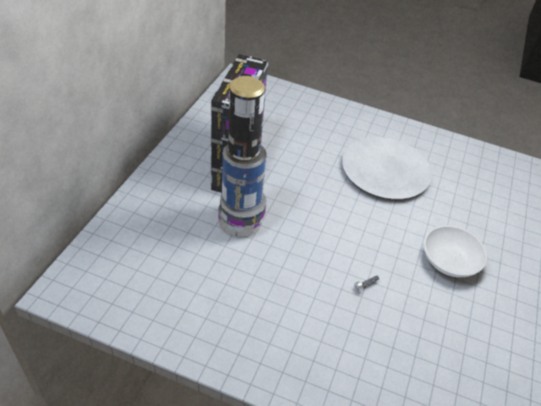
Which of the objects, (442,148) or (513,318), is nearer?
(513,318)

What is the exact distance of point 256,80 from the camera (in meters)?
0.866

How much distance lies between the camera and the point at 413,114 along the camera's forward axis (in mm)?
2808

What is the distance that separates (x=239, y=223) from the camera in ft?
3.340

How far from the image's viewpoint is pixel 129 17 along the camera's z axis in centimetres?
99.8

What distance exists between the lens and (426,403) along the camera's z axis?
85.4 cm

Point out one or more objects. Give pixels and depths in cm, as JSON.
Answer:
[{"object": "plate", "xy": [386, 167], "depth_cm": 121.9}, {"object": "bowl", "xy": [455, 251], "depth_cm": 106.6}, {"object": "bolt", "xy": [364, 283], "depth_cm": 98.7}, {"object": "can", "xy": [243, 179], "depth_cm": 95.1}]

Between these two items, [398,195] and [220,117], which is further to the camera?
[398,195]

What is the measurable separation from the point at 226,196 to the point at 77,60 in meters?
0.325

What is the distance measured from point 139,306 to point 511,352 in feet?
2.054

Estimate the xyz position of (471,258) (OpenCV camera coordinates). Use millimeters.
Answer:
(381, 105, 1051)

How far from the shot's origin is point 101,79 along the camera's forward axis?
98.1cm

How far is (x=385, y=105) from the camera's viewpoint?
9.330ft

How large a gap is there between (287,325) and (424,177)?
18.63 inches

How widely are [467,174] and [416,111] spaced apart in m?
1.678

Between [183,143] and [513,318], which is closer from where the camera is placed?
[513,318]

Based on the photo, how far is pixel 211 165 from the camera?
1.087 metres

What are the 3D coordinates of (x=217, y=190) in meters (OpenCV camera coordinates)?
(-0.105, -0.025, 1.132)
